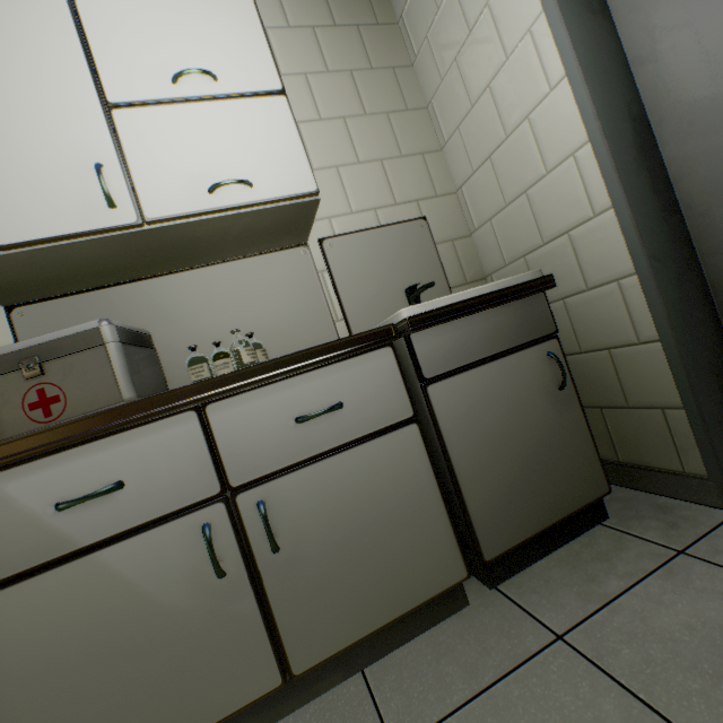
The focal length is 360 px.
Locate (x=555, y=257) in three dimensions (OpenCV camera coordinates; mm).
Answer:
(833, -449, 1555)

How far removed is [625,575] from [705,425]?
57 cm

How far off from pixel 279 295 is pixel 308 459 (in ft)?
2.87

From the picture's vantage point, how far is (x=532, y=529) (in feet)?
4.09

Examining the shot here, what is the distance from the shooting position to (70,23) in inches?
45.7

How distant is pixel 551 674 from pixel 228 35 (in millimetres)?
2189

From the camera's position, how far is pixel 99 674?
869mm

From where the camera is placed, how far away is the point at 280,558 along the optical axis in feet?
3.31

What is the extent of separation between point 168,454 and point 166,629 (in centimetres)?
44

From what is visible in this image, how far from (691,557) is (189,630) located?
1441 millimetres

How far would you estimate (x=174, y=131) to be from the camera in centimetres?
121

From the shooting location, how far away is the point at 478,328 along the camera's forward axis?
49.8 inches

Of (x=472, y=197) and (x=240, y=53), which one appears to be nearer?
(x=240, y=53)

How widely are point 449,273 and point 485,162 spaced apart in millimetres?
545

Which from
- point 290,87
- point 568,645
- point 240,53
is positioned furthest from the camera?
point 290,87

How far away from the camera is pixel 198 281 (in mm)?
1573

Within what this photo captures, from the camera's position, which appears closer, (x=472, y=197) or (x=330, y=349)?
(x=330, y=349)

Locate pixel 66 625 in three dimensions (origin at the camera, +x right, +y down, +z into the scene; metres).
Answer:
(-0.70, 0.63, 0.86)

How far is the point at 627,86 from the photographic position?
129 centimetres

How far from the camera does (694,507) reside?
50.8 inches

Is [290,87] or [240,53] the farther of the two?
[290,87]

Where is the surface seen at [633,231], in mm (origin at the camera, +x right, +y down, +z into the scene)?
(926, -445, 1232)

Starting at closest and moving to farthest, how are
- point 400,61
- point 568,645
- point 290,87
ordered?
point 568,645, point 290,87, point 400,61
